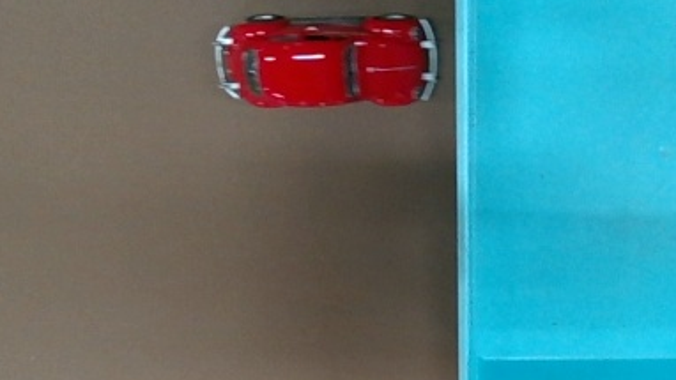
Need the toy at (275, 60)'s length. 116 millimeters
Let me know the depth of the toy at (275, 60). 340 millimeters
